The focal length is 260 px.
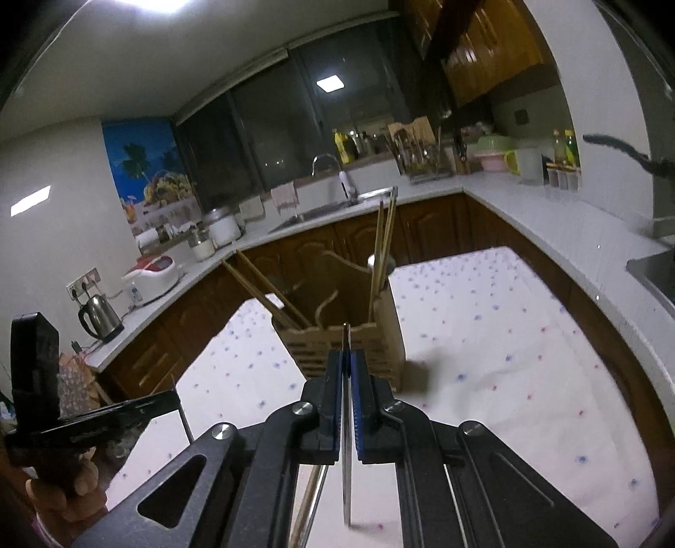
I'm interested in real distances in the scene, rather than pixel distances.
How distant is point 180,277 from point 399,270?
134.9 cm

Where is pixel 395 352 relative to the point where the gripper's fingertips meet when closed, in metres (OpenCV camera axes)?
(0.065, 0.042, 0.188)

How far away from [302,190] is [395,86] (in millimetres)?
1091

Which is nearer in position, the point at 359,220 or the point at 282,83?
the point at 359,220

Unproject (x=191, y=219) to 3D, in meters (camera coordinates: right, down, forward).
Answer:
(-1.386, -0.640, 2.033)

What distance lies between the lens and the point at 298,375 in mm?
415

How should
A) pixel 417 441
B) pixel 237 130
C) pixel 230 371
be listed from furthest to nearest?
1. pixel 237 130
2. pixel 230 371
3. pixel 417 441

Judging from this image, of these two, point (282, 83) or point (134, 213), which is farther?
point (282, 83)

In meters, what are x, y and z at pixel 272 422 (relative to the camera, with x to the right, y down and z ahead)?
(-0.022, 0.042, 0.072)

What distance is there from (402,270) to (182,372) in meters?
1.117

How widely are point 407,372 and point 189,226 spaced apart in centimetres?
213.6

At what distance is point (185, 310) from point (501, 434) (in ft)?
4.475

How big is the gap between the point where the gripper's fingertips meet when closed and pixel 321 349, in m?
0.199

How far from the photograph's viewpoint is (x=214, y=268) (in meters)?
1.395

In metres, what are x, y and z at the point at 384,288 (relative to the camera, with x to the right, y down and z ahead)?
(0.048, -0.001, 0.303)

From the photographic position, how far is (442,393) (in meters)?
0.292

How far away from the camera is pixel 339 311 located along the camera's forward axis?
0.331 m

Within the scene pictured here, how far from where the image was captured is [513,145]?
3.790 feet

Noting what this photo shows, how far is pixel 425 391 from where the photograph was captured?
0.306m

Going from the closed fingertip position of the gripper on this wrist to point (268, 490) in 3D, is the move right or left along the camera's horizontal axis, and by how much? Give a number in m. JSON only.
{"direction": "left", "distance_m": 0.019}

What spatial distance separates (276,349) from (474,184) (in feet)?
3.765

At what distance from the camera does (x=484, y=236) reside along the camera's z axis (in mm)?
974

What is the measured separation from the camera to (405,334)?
42.2 cm

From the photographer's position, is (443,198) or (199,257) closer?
(443,198)

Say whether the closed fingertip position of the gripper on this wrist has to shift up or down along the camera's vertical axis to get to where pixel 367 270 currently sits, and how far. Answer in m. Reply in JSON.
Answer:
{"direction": "up", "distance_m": 0.060}

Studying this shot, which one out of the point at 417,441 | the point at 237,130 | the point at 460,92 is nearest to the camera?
the point at 417,441

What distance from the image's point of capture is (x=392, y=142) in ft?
4.623
